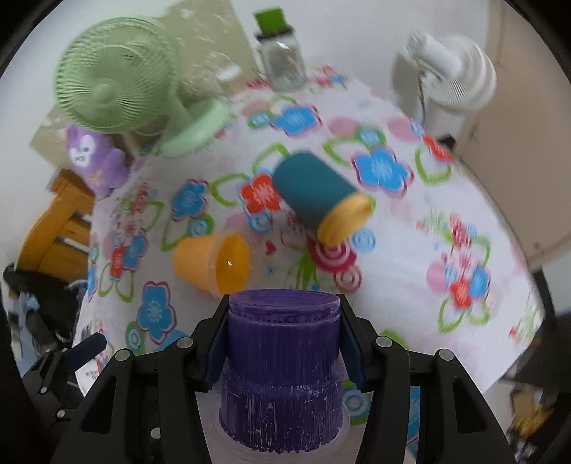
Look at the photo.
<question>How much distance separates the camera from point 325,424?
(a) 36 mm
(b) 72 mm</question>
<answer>b</answer>
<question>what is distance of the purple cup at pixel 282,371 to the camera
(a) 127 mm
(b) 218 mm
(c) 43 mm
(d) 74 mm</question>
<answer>d</answer>
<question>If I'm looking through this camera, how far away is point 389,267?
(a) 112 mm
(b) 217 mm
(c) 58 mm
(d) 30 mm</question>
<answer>b</answer>
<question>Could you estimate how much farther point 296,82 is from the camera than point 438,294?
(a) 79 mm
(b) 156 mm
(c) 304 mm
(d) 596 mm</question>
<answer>b</answer>
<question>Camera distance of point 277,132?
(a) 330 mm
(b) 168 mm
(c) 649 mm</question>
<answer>a</answer>
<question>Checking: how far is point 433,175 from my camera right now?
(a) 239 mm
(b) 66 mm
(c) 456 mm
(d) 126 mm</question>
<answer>a</answer>
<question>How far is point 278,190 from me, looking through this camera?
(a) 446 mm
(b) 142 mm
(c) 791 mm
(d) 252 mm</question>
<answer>d</answer>
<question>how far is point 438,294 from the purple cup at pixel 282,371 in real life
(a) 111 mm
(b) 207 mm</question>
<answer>b</answer>
